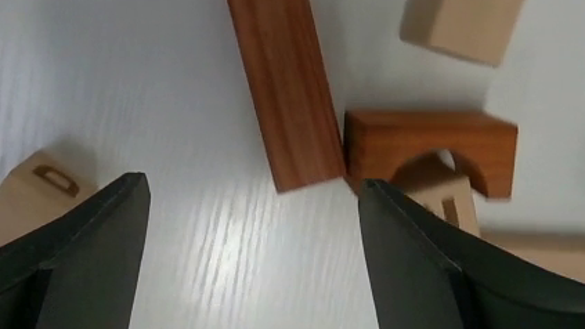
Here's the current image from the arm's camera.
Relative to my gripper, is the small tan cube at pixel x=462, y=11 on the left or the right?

Measured against the claw, the small tan cube at pixel x=462, y=11 lies right.

